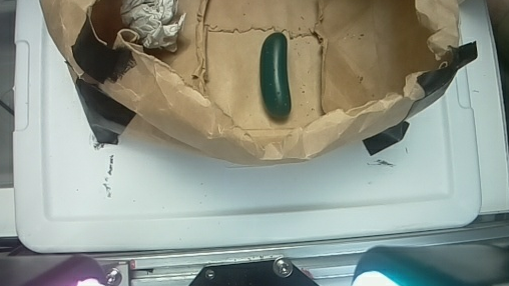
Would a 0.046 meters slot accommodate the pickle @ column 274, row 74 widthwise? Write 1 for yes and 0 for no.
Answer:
1
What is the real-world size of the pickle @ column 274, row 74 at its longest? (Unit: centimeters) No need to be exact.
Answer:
roughly 7 centimeters
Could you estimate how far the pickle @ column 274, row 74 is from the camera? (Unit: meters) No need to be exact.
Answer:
roughly 0.27 meters
